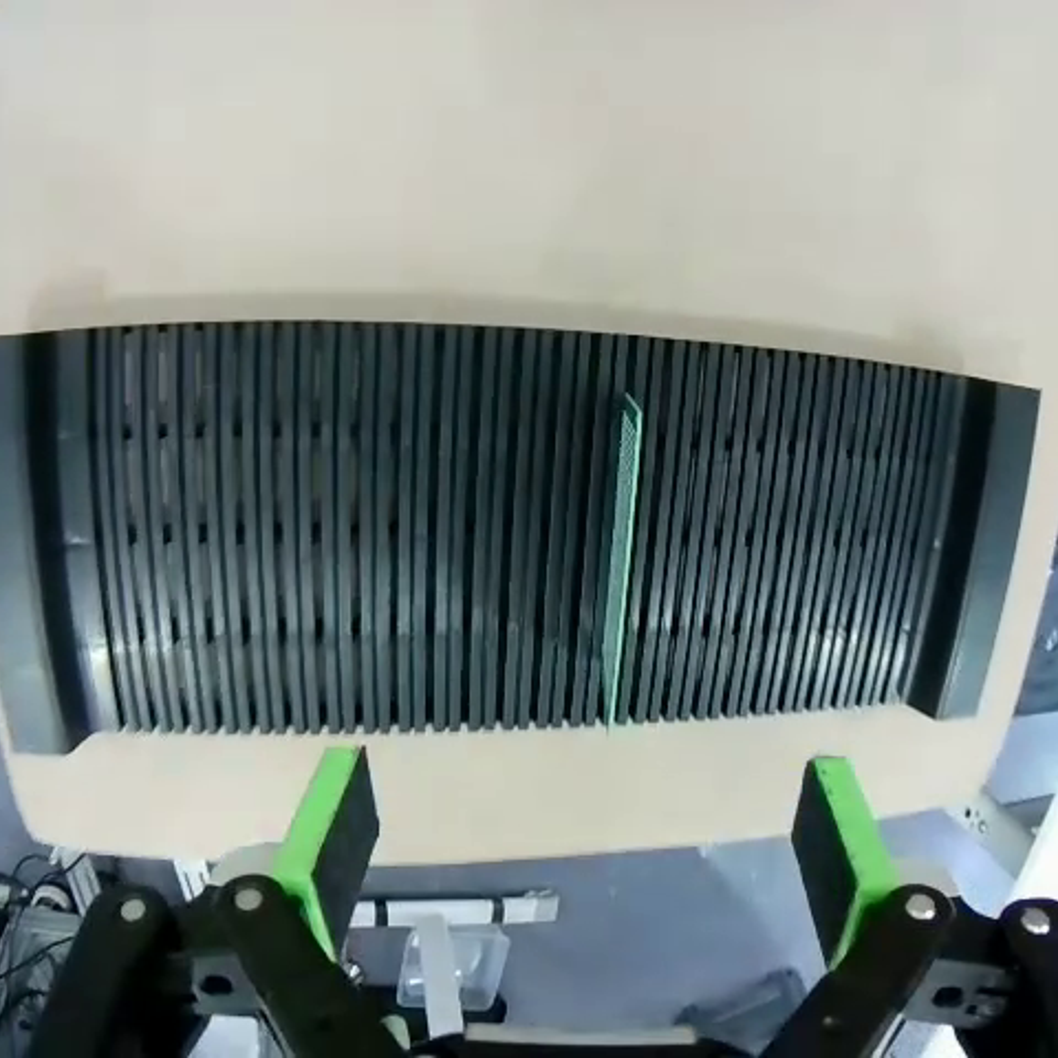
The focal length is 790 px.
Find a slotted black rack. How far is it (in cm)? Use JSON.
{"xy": [247, 527], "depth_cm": 30.2}
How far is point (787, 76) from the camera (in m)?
0.315
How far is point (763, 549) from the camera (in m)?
0.357
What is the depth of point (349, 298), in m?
0.307
